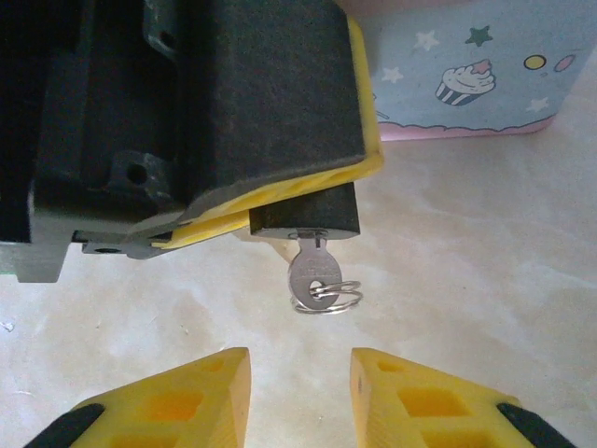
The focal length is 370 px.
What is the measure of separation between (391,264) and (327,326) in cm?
3.1

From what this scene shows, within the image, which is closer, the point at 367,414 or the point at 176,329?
the point at 367,414

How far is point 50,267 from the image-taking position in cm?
8.1

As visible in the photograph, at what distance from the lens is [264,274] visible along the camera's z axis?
0.140 m

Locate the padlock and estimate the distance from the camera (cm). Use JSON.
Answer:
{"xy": [303, 219], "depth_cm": 10.2}

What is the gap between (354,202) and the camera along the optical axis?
108mm

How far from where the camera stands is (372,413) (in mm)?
71

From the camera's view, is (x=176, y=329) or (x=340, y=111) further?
(x=176, y=329)

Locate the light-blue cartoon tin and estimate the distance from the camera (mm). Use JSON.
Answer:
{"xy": [466, 75], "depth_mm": 107}

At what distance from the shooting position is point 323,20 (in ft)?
0.232

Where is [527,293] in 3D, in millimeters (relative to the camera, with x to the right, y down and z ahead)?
(72, 21, 114)

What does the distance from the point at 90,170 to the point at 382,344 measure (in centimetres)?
10.0

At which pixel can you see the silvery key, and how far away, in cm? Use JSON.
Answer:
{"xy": [311, 269], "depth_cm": 11.0}

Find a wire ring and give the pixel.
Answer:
(327, 299)

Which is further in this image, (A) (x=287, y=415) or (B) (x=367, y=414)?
(A) (x=287, y=415)

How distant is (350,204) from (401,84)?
0.042 meters

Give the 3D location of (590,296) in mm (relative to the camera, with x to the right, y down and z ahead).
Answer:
(88, 21, 110)

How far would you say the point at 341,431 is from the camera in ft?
0.373

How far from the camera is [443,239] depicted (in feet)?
0.418

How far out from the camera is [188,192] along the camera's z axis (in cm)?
6.1

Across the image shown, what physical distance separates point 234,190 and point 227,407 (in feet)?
0.128
